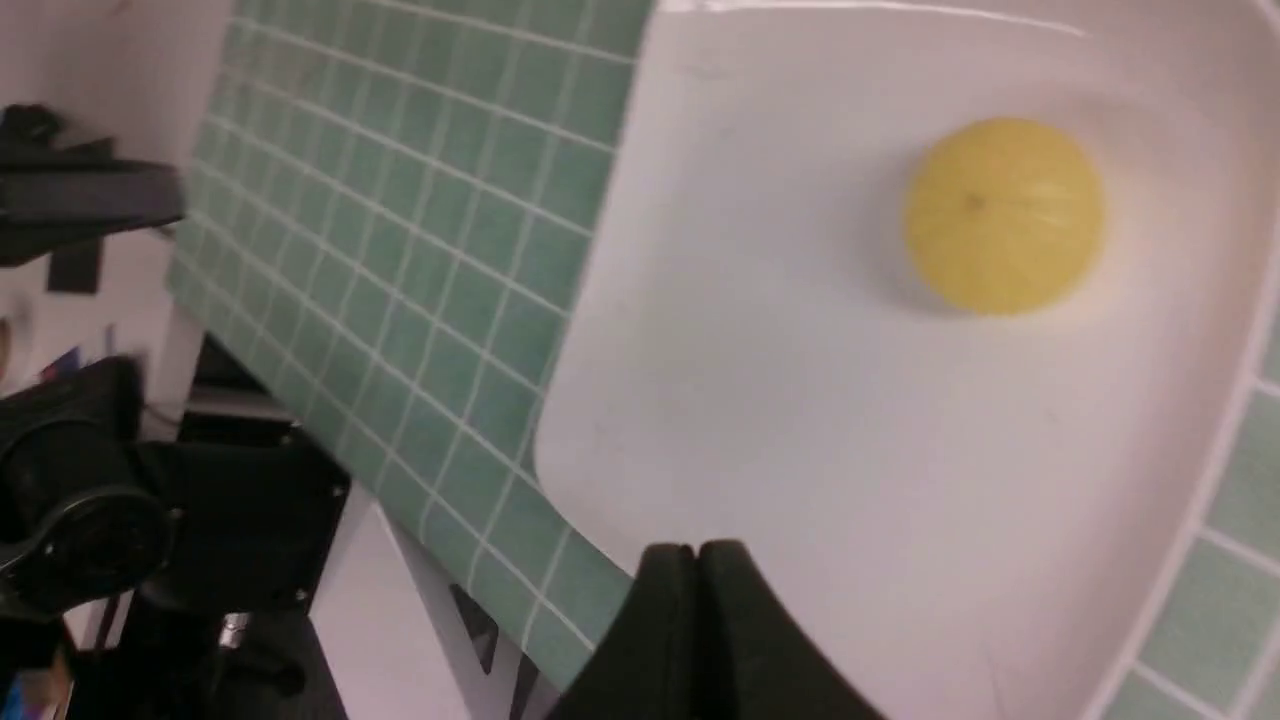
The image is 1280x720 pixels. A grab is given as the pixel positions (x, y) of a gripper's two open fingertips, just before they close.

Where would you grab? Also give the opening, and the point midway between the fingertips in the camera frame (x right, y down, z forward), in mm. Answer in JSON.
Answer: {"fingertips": [[938, 329], [1107, 116]], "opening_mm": 79, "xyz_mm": [112, -46, 283]}

